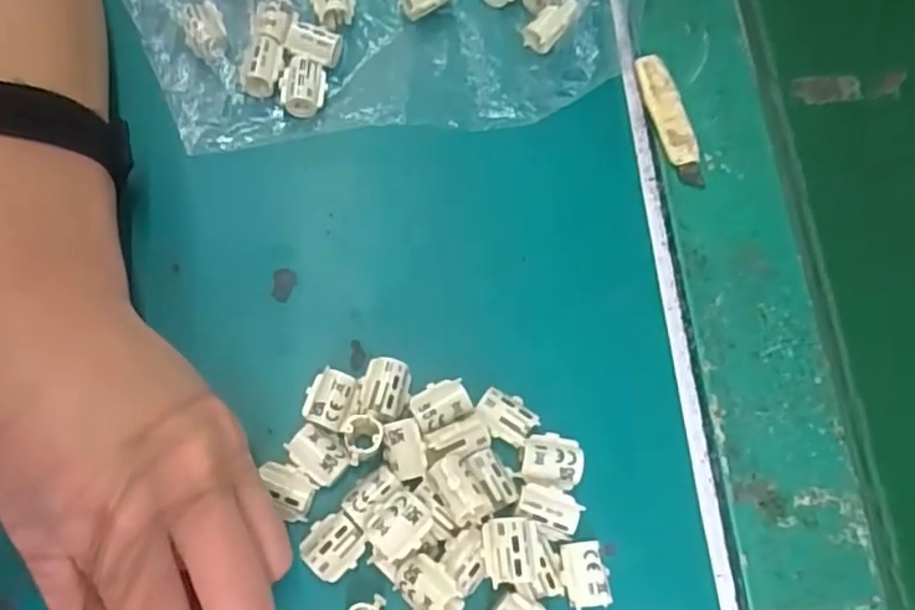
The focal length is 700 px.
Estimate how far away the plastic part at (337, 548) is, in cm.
25.0
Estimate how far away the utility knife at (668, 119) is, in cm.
29.0
